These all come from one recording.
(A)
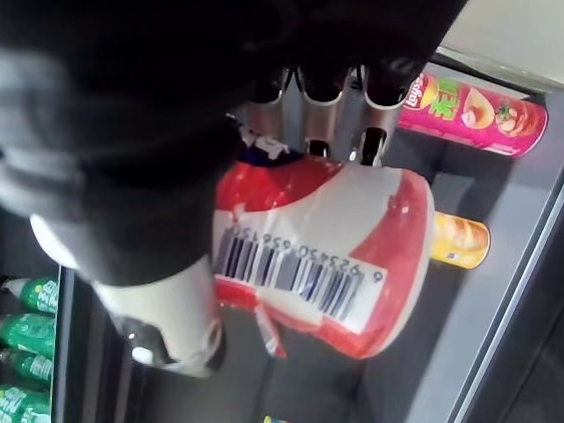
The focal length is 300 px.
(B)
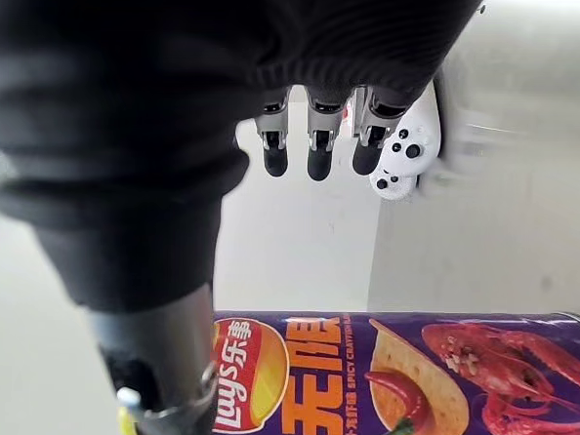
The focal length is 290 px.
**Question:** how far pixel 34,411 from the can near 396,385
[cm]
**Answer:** 84.2 cm

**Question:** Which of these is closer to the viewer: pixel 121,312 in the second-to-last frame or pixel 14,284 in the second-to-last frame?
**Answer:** pixel 121,312 in the second-to-last frame

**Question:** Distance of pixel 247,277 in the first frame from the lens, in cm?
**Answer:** 9.6 cm

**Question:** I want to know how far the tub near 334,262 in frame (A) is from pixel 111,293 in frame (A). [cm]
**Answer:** 5.8 cm

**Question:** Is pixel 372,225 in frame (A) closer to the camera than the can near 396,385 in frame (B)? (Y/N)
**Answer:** Y

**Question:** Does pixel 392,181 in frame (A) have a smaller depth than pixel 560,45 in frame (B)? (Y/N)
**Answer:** Y

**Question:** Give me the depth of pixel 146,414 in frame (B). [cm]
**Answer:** 7.5 cm

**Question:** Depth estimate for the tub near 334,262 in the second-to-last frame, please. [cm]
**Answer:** 9.1 cm

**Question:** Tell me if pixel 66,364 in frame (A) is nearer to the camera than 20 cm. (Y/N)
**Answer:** N

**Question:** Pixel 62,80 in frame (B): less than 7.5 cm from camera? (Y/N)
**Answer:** Y

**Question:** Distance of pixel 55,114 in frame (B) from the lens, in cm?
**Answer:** 4.2 cm

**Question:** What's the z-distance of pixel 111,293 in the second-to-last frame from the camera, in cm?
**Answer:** 6.7 cm

